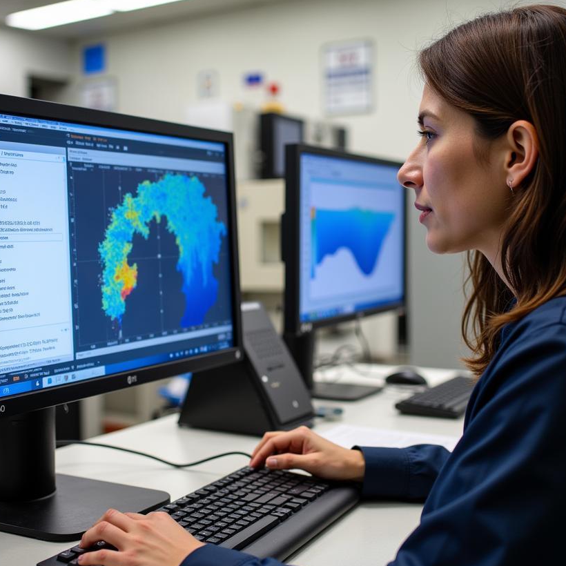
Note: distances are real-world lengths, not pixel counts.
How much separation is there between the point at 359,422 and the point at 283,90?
4.04 metres

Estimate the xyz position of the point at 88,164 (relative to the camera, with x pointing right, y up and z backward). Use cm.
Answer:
(-23, 14, -86)

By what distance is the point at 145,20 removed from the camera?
18.2ft

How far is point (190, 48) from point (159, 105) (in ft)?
1.66

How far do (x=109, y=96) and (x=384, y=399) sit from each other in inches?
203

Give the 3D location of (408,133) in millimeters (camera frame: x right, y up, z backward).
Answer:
(796, 944, -4550)

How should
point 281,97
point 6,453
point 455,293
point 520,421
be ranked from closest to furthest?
point 520,421 < point 6,453 < point 455,293 < point 281,97

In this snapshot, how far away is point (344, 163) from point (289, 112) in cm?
362

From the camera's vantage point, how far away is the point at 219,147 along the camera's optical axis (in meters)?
1.12

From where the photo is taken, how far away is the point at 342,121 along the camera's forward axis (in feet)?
15.7

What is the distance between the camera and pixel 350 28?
4.73 meters

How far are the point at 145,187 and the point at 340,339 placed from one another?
2757mm

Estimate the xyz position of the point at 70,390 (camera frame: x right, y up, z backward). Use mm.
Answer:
(-241, -122, -824)

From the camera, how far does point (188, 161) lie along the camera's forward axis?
104 cm

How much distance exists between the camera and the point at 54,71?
20.1 ft

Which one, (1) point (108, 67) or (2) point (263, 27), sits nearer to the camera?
(2) point (263, 27)

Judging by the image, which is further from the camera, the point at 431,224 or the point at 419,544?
the point at 431,224

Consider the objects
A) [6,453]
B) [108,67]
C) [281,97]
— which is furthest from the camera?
[108,67]

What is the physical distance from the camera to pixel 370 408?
1.44 m

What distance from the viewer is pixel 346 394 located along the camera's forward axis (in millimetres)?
1533

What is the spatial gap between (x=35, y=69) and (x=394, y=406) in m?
5.51

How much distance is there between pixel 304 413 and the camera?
1.29 m

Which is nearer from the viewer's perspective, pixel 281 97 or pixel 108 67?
pixel 281 97
